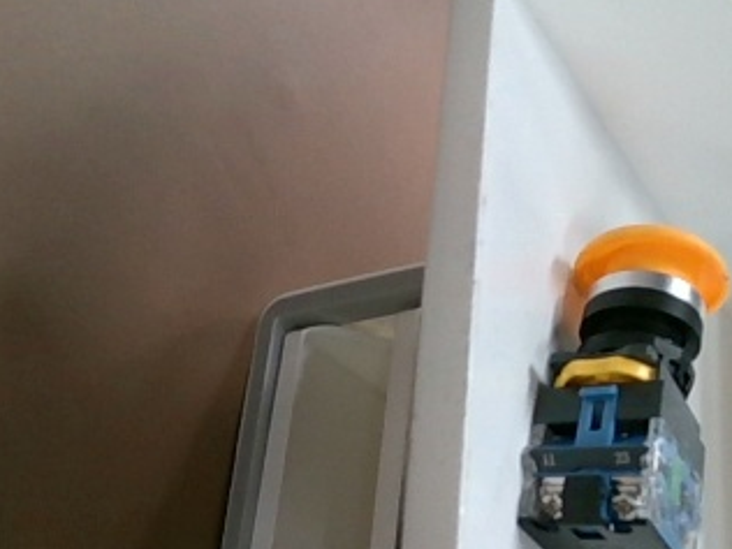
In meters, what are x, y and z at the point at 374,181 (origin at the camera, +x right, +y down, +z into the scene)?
(0.005, -0.057, 0.576)

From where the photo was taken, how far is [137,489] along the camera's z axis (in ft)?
1.23

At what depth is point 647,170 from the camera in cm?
30.4

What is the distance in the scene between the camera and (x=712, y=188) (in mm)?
308

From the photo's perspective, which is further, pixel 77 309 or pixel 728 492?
pixel 77 309

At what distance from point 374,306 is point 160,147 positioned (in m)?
0.12

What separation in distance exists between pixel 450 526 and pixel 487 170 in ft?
0.26

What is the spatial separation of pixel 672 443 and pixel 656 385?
14 millimetres

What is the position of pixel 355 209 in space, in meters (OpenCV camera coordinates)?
(-0.006, -0.038, 0.552)

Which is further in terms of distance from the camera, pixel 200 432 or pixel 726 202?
pixel 200 432

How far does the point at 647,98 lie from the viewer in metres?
0.28

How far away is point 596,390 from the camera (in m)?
0.20

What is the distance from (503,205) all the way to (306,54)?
336 mm

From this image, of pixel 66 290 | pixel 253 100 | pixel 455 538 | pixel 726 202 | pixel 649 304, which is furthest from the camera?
pixel 253 100

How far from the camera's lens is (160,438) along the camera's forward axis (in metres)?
0.39

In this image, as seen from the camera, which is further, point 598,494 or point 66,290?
point 66,290

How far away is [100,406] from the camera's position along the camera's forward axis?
36.6cm

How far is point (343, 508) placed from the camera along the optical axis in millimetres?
413

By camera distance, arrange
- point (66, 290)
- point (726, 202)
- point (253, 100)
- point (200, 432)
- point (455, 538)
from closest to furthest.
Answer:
1. point (455, 538)
2. point (726, 202)
3. point (66, 290)
4. point (200, 432)
5. point (253, 100)

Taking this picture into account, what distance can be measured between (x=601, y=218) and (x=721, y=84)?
0.05 meters

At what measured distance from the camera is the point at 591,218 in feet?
0.90

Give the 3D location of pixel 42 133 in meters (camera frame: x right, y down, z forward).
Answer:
(-0.128, -0.055, 0.369)
